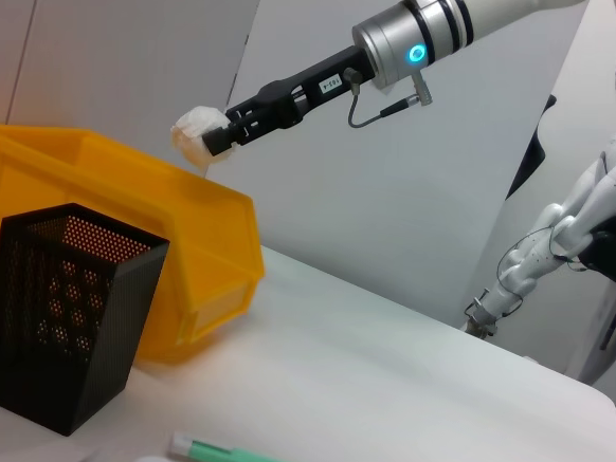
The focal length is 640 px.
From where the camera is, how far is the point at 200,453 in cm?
38.3

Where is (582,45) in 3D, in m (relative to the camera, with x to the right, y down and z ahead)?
(1.035, -0.700, 2.463)

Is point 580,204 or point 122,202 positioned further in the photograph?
point 580,204

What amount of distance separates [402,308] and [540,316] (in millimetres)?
1948

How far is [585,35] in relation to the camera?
245.6cm

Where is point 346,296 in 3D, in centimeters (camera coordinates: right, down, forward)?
(4.9, 8.3, 81.0)

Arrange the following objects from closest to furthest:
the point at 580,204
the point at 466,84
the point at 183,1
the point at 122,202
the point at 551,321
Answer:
the point at 122,202 → the point at 183,1 → the point at 466,84 → the point at 580,204 → the point at 551,321

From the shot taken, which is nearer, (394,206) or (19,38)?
(19,38)

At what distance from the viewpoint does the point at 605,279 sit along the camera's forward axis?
2517 millimetres

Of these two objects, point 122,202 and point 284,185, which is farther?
point 284,185

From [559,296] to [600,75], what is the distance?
0.86m

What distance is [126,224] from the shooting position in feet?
1.37

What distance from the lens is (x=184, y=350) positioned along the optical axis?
52.4 cm

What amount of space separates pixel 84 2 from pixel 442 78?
0.46 m

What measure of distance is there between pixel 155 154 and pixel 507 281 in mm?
1467

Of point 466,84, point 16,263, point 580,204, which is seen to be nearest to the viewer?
point 16,263

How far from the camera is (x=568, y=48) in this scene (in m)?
0.81

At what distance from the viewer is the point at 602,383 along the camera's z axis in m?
2.09

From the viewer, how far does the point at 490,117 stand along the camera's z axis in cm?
83.4

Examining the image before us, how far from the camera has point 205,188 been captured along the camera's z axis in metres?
0.58

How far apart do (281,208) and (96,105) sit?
34.1 centimetres

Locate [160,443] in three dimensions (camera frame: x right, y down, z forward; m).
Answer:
(-0.090, 0.130, 0.397)

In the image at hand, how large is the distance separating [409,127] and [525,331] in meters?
1.99
